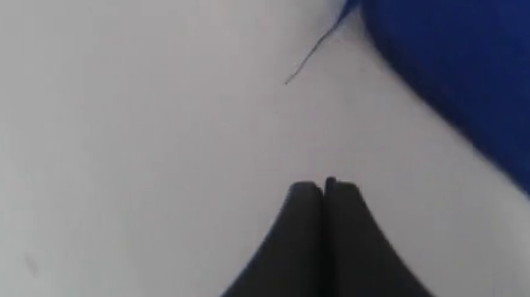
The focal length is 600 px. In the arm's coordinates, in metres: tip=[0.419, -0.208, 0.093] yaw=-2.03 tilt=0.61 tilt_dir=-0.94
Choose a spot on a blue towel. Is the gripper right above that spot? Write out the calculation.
Blue towel: pixel (524, 1)
Spot straight below the gripper: (243, 204)
Offset right in the image: about 0.101 m
Offset up in the image: about 0.072 m
Image right, in the arm's axes = (cos(yaw), sin(yaw)) = (cos(-2.03), sin(-2.03)) = (-0.443, -0.896)
Image up, in the arm's axes = (-sin(yaw), cos(yaw)) = (0.896, -0.443)
Move = offset right * image right + offset up * image up = 0.101 * (-0.443, -0.896) + 0.072 * (0.896, -0.443) = (0.020, -0.122) m
Target = tip + move = (0.419, -0.208) + (0.020, -0.122) = (0.439, -0.330) m
Distance to move = sqrt(0.020^2 + (-0.122)^2) = 0.124 m
Lined up (within 0.02 m)? 0.124 >= 0.02, so no
